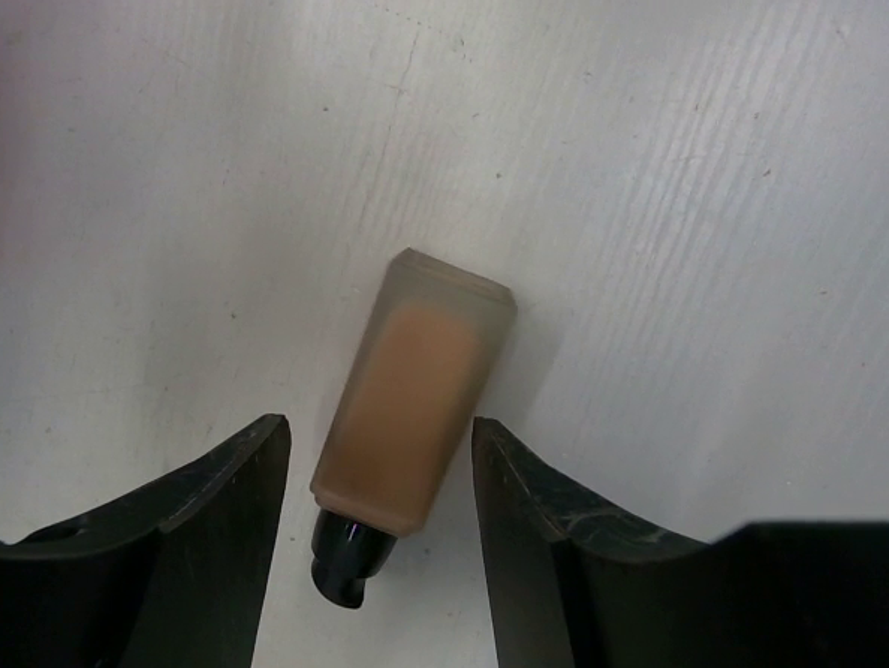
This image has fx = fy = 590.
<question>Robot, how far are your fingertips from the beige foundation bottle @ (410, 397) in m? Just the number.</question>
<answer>0.014</answer>
